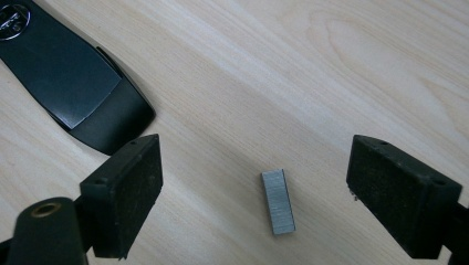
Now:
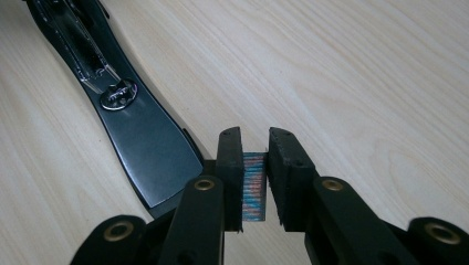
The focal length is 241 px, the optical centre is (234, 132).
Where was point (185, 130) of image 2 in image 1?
[99, 48]
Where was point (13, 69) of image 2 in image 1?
out of view
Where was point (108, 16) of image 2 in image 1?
out of view
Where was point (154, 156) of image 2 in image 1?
[64, 77]
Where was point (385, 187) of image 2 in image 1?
[326, 59]
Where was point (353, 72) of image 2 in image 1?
out of view
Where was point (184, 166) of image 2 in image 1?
[99, 79]
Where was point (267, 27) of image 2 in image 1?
out of view
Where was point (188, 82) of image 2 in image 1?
[95, 0]
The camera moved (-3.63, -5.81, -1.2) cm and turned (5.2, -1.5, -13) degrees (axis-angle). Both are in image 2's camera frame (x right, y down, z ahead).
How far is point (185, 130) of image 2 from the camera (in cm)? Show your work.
Match in image 1: (99, 48)
Lens distortion: small
Without the rotation = (99, 48) rotated by (-5.2, 1.5, 13) degrees = (130, 47)
Parallax in y = 47 - 130 = -83 px
Pixels from centre = 47 - 132 = -85 px
Depth = (focal length * move down - pixels from centre * move ahead) / parallax = (241 * (-5.81) - (-85) * (-1.2)) / (-83) = (-1400.21 - 102) / (-83) = -1502.21 / (-83) = 18.1 cm
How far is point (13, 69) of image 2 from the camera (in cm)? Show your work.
Match in image 1: out of view, so can't triangulate
Depth ~ 20.0 cm
